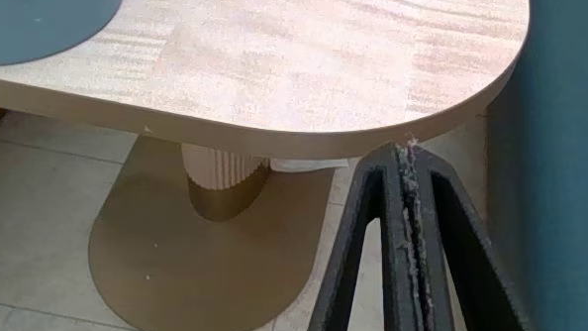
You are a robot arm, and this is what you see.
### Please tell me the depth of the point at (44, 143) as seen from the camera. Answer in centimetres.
127.1 cm

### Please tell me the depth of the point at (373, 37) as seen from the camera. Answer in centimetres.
35.3 cm

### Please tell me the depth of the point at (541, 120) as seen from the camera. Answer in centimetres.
72.3 cm

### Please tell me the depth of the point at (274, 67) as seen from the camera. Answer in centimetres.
33.5 cm

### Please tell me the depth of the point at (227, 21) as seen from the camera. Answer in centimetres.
35.9 cm

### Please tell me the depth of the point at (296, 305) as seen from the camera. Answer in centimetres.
106.7 cm

